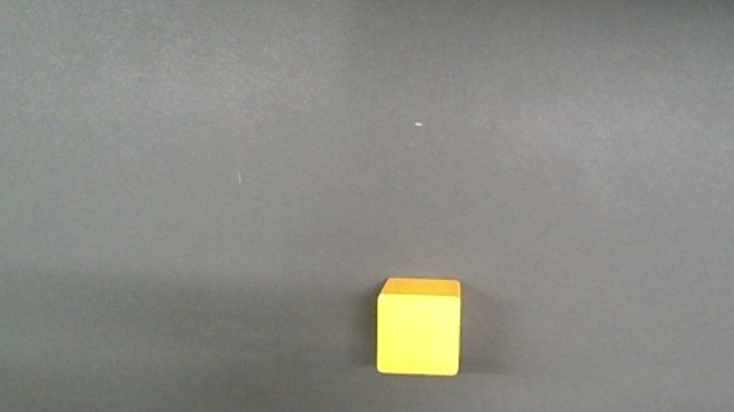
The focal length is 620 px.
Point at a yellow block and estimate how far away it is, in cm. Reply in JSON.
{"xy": [417, 307], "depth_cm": 37.1}
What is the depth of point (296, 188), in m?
0.409
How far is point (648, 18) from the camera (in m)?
0.388
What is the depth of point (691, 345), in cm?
42.0
